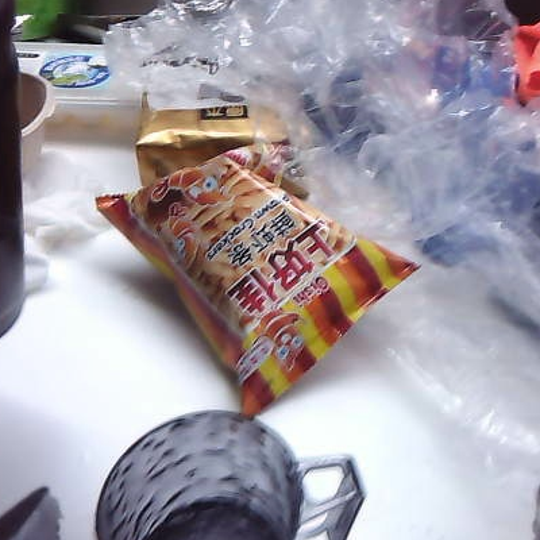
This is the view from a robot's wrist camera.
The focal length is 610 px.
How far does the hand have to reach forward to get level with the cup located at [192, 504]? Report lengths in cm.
12.6 cm

